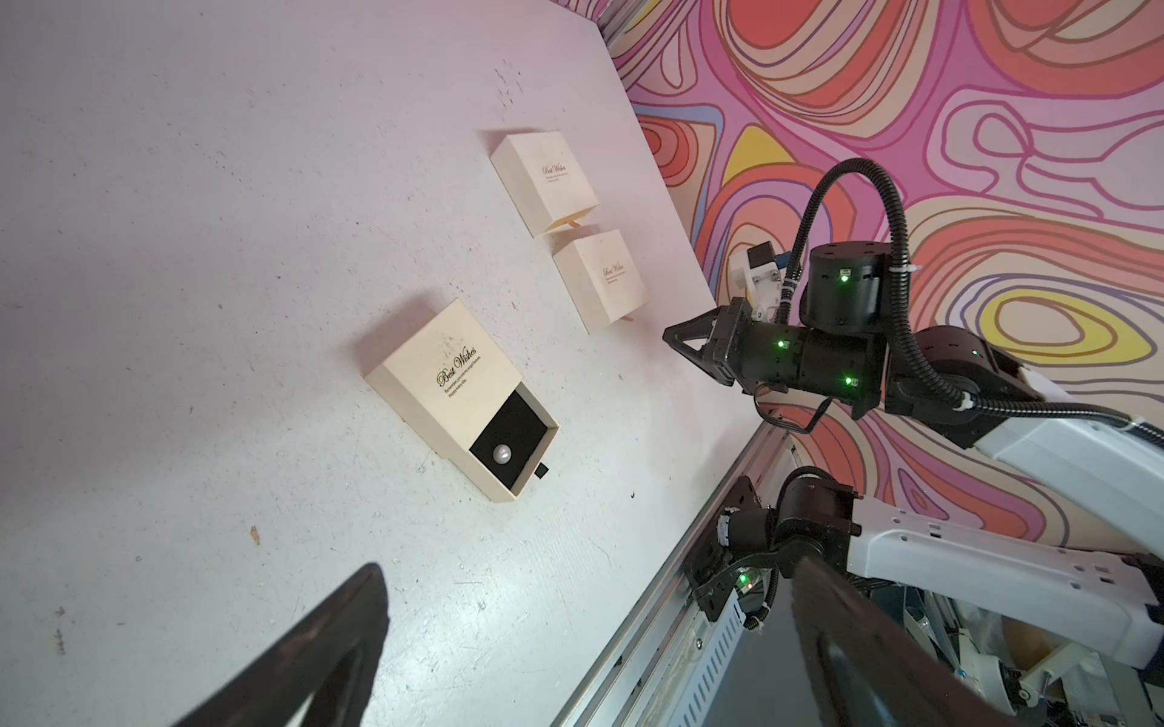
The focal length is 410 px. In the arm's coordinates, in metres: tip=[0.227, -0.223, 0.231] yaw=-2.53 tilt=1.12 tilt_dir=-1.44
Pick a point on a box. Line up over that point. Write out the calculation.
Box: at (446, 380)
Spot straight below the gripper: (330, 578)
Gap right in the image ≈ 0.035 m
Gap up in the image ≈ 0.117 m
Image right, in the arm's axes = (cos(yaw), sin(yaw)) = (cos(-2.53), sin(-2.53)) = (-0.819, -0.574)
Image up, in the arm's axes = (-sin(yaw), cos(yaw)) = (0.574, -0.819)
Move = gap right × image right + gap up × image up = 0.035 × (-0.819, -0.574) + 0.117 × (0.574, -0.819) = (0.038, -0.116) m
Goal = tip + move = (0.227, -0.223) + (0.038, -0.116) = (0.265, -0.339) m
Distance to move = √(0.038² + (-0.116)²) = 0.122 m
Lined up to begin with (within 0.02 m)? 0.122 ≥ 0.02, so no
